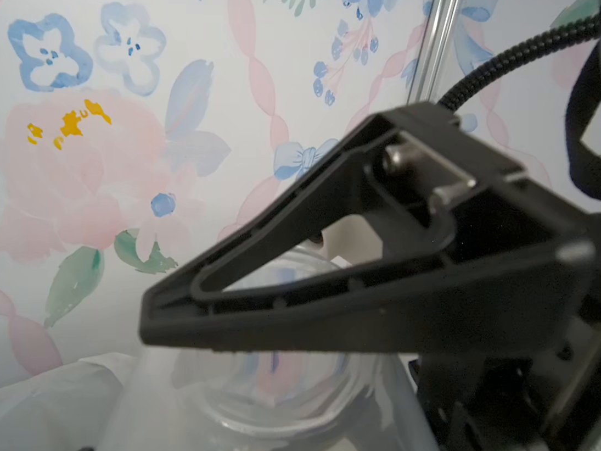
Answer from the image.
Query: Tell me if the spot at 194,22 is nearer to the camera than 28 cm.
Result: no
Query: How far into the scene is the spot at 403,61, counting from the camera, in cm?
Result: 66.4 cm
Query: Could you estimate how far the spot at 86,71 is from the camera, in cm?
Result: 32.8 cm
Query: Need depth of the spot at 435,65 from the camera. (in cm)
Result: 68.1 cm
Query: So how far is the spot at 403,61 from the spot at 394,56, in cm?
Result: 3.0 cm
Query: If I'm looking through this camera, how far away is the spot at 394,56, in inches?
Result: 25.3 in
